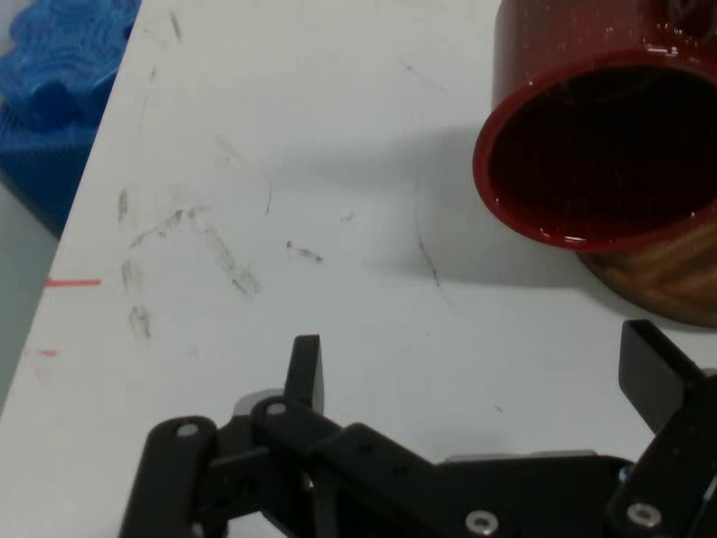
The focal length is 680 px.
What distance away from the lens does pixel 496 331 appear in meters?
0.311

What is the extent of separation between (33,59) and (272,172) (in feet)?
0.867

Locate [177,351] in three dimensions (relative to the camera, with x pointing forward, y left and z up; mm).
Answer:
(335, 89, -41)

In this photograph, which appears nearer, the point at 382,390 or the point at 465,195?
the point at 382,390

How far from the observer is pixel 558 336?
1.001 feet

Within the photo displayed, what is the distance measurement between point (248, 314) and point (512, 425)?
138 millimetres

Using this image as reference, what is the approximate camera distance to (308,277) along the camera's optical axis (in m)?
0.344

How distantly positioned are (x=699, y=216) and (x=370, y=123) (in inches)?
7.61

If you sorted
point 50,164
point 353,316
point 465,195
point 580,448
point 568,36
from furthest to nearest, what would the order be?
point 50,164 > point 465,195 > point 353,316 > point 580,448 > point 568,36

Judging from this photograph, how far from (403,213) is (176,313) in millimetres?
128

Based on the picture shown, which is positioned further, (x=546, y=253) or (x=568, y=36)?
(x=546, y=253)

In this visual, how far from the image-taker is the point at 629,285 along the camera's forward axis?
0.989 feet

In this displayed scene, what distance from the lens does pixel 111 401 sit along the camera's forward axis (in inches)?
12.85

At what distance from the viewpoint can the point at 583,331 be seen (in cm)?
30.5

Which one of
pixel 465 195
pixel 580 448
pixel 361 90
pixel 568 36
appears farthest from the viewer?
pixel 361 90

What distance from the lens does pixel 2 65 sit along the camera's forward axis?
1.731ft

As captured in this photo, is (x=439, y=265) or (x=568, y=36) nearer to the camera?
(x=568, y=36)

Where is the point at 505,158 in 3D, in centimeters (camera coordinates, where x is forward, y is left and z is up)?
(28.8, -6.2, 4.7)

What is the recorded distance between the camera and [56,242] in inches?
25.40

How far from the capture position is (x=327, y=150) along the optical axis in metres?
0.389

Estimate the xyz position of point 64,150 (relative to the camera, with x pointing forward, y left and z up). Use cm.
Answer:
(53.1, 22.9, 9.1)

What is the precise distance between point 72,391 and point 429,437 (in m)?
0.176

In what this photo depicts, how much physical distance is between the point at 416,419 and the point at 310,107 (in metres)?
0.207
